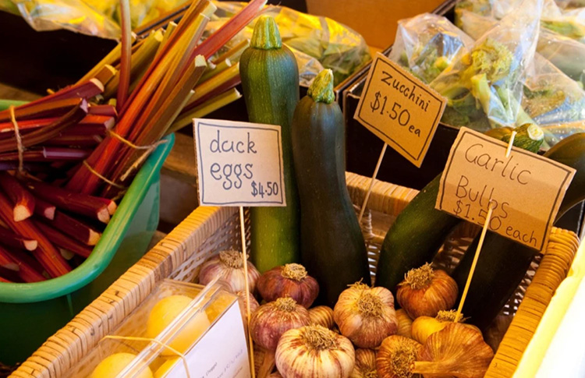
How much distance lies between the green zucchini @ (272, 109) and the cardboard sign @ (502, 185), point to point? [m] It's about 0.241 m.
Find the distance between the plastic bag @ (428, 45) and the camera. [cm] Approximately 117.4 cm.
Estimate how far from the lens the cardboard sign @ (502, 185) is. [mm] Looks like 757 mm.
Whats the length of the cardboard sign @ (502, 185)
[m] 0.101 m or so.
